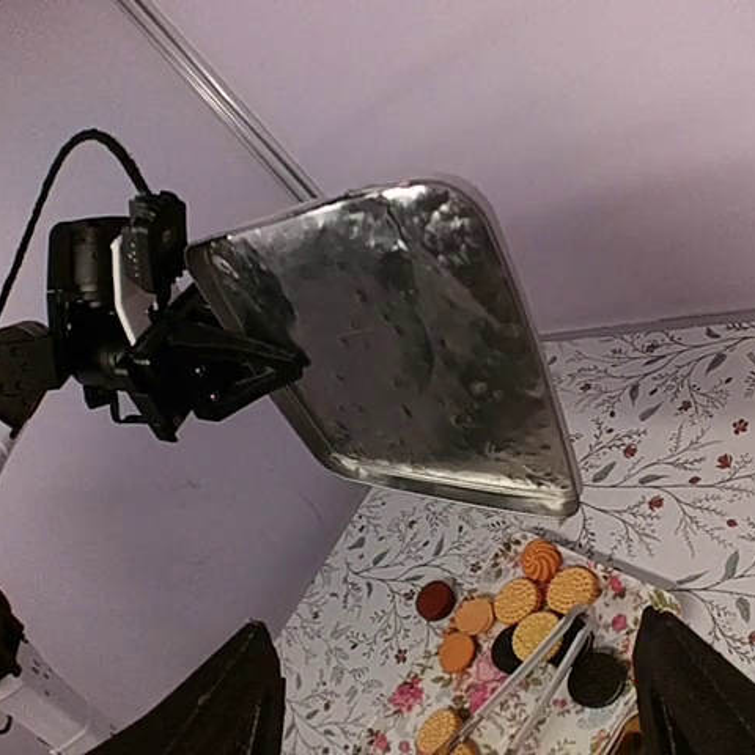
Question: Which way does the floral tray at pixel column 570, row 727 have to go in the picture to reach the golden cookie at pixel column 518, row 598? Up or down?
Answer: up

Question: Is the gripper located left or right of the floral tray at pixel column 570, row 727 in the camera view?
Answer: left

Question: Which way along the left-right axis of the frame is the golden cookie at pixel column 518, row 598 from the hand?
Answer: right

